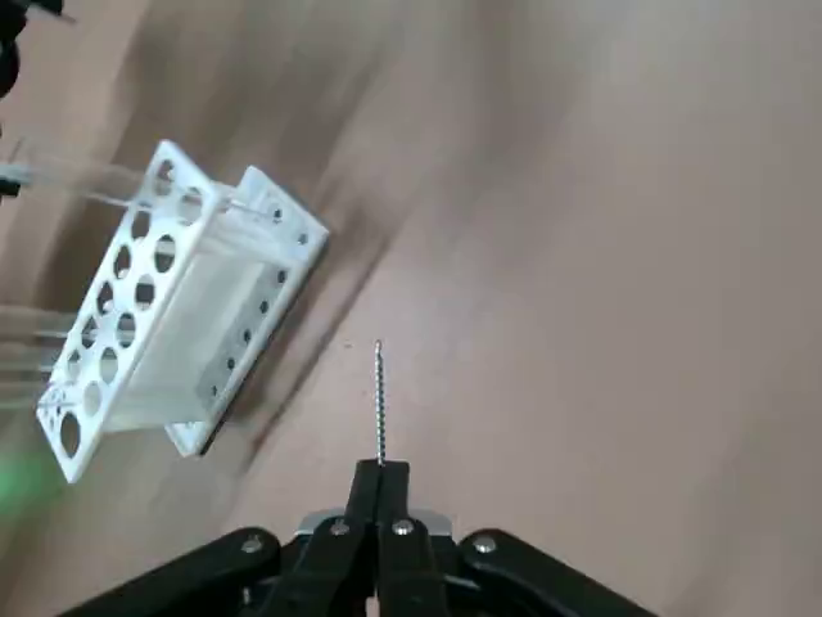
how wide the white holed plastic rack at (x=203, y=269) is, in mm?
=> 120 millimeters
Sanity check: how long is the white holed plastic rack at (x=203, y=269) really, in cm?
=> 25.1 centimeters
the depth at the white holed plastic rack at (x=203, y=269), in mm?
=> 331 millimeters
